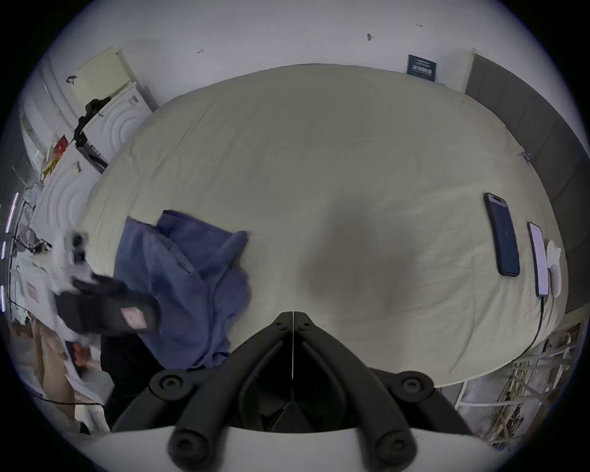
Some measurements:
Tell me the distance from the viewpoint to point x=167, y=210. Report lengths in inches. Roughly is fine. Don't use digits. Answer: Ten inches
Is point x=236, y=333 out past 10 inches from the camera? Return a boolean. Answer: False
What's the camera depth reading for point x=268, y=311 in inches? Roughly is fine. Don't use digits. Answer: Seven inches
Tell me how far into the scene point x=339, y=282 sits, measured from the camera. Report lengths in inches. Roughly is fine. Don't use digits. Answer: Seven inches
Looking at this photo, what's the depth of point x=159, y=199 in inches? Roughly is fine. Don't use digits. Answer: Eleven inches
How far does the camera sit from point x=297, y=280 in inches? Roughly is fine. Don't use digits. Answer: Eight inches
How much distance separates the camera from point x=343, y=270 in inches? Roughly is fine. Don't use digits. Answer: Seven inches
